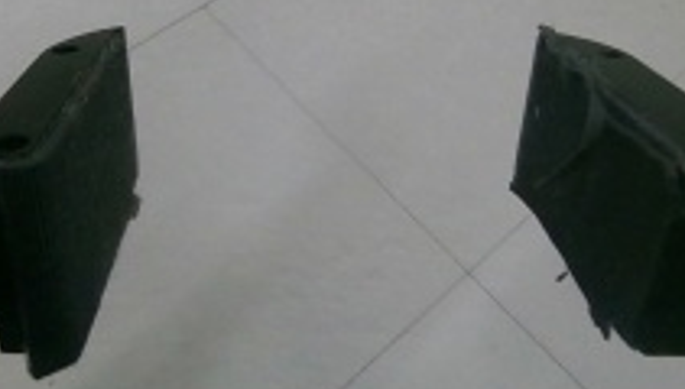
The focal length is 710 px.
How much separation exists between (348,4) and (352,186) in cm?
5.3

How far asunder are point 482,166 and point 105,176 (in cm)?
9.5

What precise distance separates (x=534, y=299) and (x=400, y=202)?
3.4cm

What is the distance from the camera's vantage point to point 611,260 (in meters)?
0.093

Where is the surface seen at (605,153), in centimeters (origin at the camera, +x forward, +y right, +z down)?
(9.2, 3.3, -0.5)

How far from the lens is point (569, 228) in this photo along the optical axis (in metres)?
0.103

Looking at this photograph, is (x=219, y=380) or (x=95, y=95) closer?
(x=95, y=95)

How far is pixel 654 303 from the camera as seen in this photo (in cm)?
8.6

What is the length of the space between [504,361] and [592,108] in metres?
0.068

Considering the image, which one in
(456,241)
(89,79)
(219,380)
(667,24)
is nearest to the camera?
(89,79)

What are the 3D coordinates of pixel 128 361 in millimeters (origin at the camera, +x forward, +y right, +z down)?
(135, -41, 32)

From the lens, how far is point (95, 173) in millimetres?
93

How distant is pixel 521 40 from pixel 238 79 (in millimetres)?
74

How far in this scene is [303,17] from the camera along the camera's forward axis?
0.585 feet

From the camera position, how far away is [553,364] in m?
0.148

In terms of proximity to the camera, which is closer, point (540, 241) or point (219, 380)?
point (219, 380)

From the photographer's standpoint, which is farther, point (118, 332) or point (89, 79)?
point (118, 332)

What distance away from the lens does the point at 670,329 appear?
0.089 metres

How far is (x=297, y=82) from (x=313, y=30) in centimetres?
1.7

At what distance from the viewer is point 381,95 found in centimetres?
17.1

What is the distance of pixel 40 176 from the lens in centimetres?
7.4

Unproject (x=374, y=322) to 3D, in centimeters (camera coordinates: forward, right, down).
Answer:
(14.6, 0.6, 2.6)

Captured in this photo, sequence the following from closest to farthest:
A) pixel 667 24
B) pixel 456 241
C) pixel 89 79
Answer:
pixel 89 79, pixel 456 241, pixel 667 24
